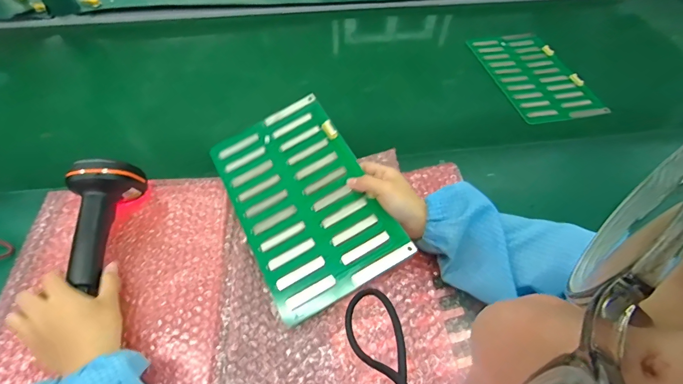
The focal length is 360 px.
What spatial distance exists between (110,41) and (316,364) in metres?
0.808

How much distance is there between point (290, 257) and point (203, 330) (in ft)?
0.395

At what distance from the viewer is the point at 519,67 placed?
2.492 feet

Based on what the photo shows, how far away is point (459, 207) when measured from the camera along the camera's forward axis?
408mm

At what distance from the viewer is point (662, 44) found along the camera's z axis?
90.3cm

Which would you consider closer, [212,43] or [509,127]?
[509,127]

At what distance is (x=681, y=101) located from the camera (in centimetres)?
103.2

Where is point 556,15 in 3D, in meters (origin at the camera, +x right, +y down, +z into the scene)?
(0.569, -0.469, 0.959)

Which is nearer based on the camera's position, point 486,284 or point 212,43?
point 486,284

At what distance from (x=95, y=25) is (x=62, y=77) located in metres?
0.134

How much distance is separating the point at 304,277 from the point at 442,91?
0.451m

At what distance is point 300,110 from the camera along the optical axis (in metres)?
0.523

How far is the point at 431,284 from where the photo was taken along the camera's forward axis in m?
0.425

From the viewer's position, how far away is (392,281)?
42.4 centimetres

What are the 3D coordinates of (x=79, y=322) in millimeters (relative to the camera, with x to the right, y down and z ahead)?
(-247, 124, 341)

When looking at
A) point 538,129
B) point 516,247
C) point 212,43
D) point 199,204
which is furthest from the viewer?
point 212,43

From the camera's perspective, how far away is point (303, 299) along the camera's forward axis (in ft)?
1.330

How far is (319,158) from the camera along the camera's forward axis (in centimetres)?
47.8

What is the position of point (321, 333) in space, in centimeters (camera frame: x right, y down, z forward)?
(-2.1, 15.4, 39.3)

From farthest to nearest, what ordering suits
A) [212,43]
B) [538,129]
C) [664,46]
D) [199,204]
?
[664,46] > [212,43] > [538,129] > [199,204]

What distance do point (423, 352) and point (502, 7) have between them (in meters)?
0.969

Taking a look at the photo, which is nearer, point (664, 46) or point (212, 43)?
point (212, 43)

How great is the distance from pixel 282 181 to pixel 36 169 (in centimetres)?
37.2
